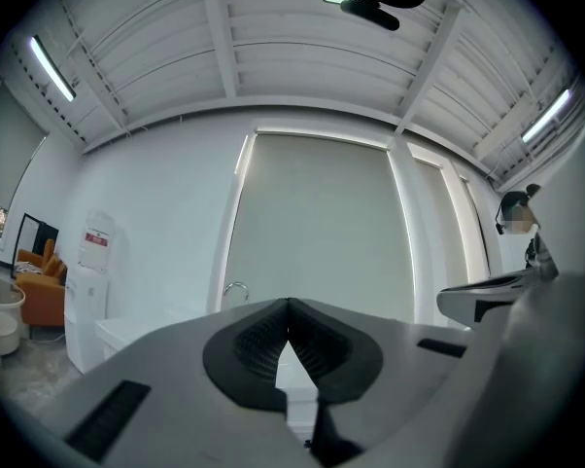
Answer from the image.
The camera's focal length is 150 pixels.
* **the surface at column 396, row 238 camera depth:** 113.4 cm
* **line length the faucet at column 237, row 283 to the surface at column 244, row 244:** 39.7 cm
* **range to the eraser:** Eraser not found
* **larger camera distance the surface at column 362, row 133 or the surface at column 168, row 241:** The surface at column 362, row 133
